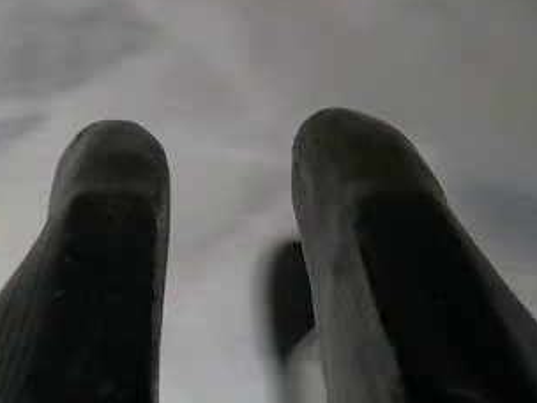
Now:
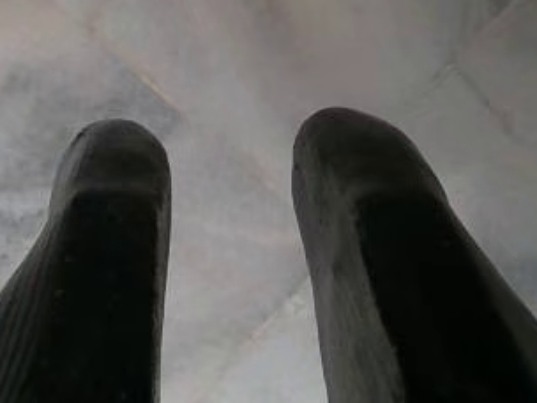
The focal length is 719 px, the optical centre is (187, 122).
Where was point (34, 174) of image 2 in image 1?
[5, 82]
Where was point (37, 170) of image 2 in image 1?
[8, 79]
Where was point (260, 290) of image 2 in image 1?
[225, 207]
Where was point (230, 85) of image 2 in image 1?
[206, 2]
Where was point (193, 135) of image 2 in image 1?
[166, 49]
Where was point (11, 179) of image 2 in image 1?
out of view
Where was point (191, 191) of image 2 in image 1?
[161, 106]
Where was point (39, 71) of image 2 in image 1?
out of view
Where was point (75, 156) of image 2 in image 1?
on the gripper
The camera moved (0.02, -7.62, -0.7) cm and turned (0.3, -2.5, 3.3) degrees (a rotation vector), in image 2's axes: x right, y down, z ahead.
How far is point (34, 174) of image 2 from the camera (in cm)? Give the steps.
In image 1: (5, 82)
Lens distortion: small
With the camera's turn undone = (5, 82) rotated by (-0.3, 2.5, -3.3) degrees = (36, 96)
Disparity in y = 96 − 174 = -78 px
Pixels from centre = 96 − 122 = -26 px
Depth = (focal length × move down − pixels from centre × move ahead) ÷ disparity = (719 × (-7.62) − (-26) × (-0.7)) ÷ (-78) = (-5478.78 − 18.2) ÷ (-78) = -5496.98 ÷ (-78) = 70.5 cm
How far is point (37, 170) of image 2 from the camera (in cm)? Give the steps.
In image 1: (8, 79)
Lens distortion: small
With the camera's turn undone = (8, 79) rotated by (-0.3, 2.5, -3.3) degrees = (39, 93)
Disparity in y = 93 − 170 = -77 px
Pixels from centre = 93 − 122 = -29 px
Depth = (focal length × move down − pixels from centre × move ahead) ÷ disparity = (719 × (-7.62) − (-29) × (-0.7)) ÷ (-77) = (-5478.78 − 20.3) ÷ (-77) = -5499.08 ÷ (-77) = 71.4 cm
